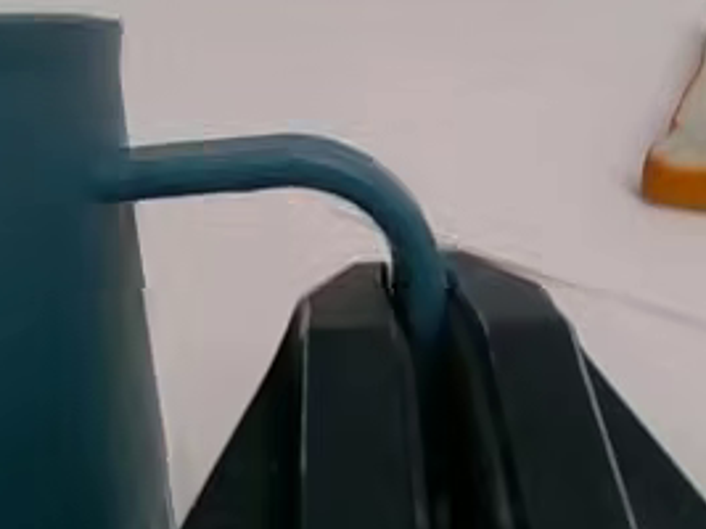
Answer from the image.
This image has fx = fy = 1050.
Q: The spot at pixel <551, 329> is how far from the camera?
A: 7.6cm
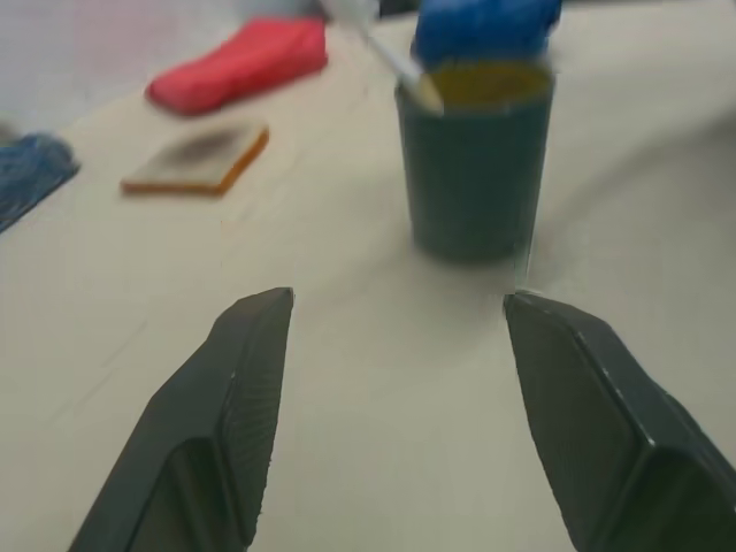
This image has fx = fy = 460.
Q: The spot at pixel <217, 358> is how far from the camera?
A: 6.9cm
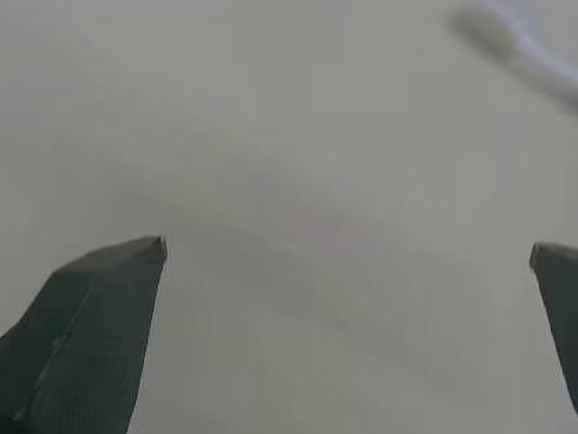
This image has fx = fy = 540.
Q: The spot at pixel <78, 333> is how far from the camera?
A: 6.6cm
